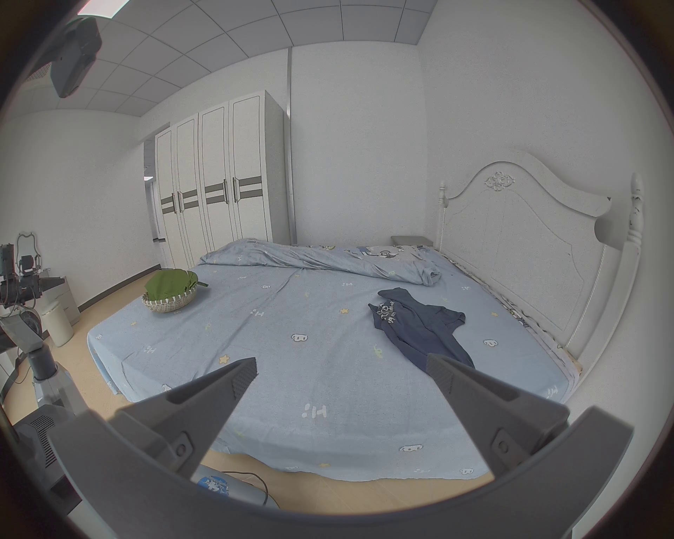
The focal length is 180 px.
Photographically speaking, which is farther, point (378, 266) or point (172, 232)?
point (172, 232)

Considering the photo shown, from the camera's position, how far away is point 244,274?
3.480 feet

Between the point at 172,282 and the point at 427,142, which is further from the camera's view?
the point at 427,142

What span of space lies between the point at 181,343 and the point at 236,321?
21.4 cm

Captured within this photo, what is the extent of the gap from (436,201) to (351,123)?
1234mm

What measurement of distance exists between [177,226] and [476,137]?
290.7 cm

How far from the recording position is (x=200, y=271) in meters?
1.121

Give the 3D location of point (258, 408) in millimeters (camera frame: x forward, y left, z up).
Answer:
(319, 170, -298)

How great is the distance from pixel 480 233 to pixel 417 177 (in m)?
1.222

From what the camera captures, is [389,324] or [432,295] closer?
[389,324]

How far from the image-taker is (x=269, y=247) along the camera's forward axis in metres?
1.318

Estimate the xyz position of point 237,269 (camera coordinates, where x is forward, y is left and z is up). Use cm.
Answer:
(113.7, 67.0, 0.7)

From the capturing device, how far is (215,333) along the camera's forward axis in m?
0.543

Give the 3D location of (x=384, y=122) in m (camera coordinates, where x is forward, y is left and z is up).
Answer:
(1.616, -0.519, 1.607)

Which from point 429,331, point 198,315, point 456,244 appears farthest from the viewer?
point 456,244

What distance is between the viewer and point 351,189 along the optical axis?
1926 millimetres

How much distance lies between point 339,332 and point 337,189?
1757mm

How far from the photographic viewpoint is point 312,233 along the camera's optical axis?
2.148 meters

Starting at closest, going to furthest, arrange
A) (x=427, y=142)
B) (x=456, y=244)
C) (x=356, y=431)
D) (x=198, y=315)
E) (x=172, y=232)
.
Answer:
(x=356, y=431) < (x=198, y=315) < (x=456, y=244) < (x=427, y=142) < (x=172, y=232)

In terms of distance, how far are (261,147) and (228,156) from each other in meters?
0.366

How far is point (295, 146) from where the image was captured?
1792mm

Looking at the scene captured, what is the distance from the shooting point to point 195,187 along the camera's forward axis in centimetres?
153.1

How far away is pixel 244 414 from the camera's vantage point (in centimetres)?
29.9
